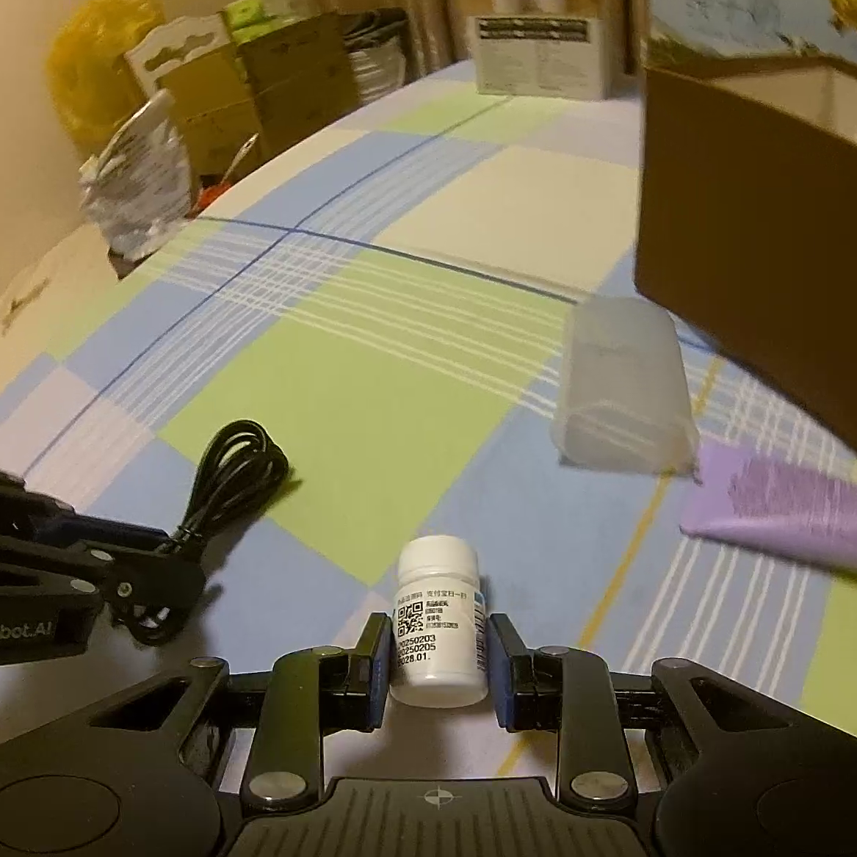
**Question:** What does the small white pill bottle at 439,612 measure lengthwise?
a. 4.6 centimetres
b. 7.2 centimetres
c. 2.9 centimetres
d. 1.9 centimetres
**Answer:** a

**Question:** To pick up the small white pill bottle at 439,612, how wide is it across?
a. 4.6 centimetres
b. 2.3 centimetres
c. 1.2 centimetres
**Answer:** b

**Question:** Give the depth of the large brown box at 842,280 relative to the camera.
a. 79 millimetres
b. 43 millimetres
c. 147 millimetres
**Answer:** c

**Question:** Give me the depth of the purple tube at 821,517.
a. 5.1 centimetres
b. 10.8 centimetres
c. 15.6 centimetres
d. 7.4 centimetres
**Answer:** c

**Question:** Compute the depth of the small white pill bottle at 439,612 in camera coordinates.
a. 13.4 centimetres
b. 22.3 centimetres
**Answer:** a

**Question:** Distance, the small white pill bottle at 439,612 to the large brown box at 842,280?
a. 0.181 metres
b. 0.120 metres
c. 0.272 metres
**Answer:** a

